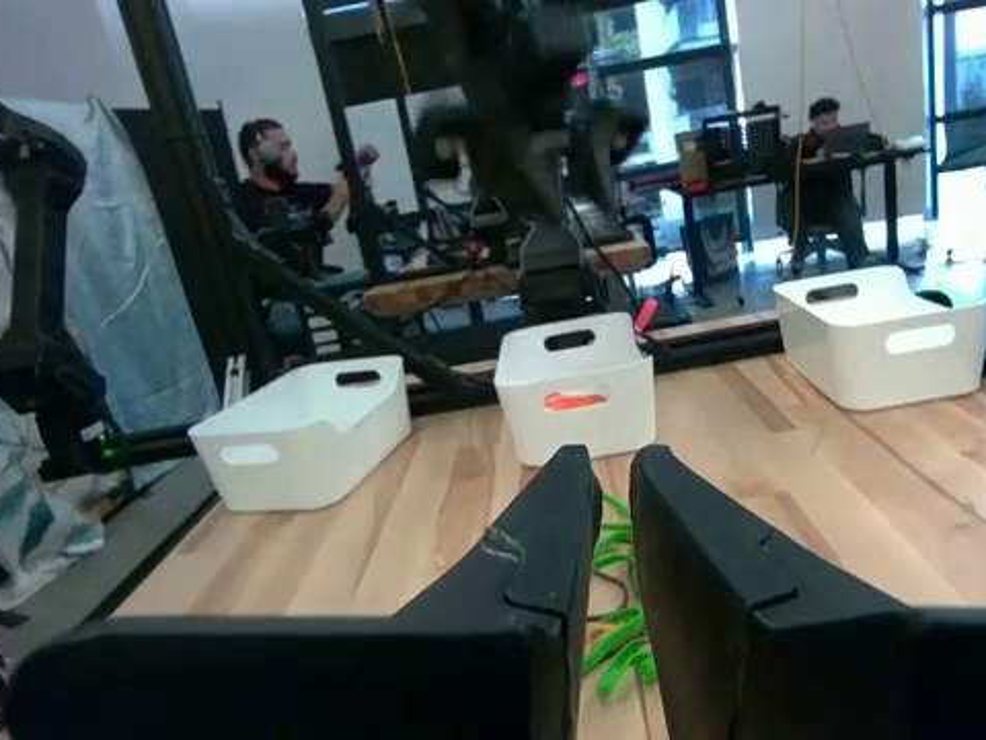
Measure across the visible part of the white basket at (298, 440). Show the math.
True size: about 19.8 cm
Edge pixels: (216, 487), (405, 388)
Size in the image = sqrt((405 - 216)^2 + (487 - 388)^2) = 213 px
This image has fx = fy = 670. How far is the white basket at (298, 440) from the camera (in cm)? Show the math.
Distance = focal length * true size / size in the image = 670 * 19.8 / 213 = 62.3 cm
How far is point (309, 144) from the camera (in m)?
3.451
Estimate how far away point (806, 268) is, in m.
3.639
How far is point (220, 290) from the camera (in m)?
0.734
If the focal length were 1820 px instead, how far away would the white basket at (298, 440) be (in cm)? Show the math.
Distance = focal length * true size / size in the image = 1820 * 19.8 / 213 = 169.2 cm
